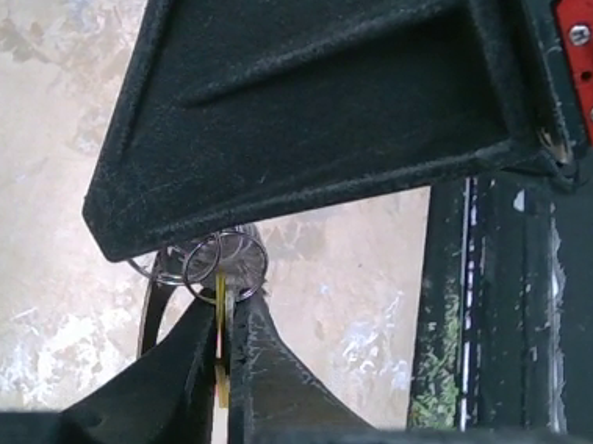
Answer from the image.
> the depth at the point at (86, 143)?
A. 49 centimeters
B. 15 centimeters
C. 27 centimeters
A.
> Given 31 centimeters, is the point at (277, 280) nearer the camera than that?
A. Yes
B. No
B.
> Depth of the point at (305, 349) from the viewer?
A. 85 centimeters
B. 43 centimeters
B.
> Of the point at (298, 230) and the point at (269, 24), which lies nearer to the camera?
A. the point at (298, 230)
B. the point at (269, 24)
B.
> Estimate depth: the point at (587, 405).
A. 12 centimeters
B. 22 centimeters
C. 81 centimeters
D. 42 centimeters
D.
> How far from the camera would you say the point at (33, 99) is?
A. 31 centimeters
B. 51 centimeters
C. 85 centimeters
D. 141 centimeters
B.
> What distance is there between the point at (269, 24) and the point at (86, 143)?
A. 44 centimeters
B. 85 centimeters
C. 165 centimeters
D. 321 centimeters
A.
